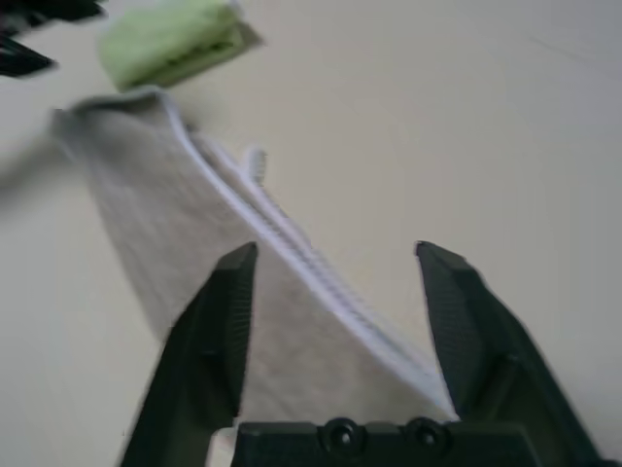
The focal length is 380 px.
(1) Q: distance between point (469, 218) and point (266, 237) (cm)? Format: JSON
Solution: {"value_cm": 14.3}
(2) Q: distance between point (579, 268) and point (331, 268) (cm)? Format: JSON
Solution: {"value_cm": 15.3}
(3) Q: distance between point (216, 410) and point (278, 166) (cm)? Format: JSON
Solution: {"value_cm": 24.9}
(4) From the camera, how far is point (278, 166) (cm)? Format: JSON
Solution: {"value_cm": 31.3}
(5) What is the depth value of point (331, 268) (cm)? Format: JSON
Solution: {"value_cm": 26.6}
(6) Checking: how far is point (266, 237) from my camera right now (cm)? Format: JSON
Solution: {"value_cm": 28.1}
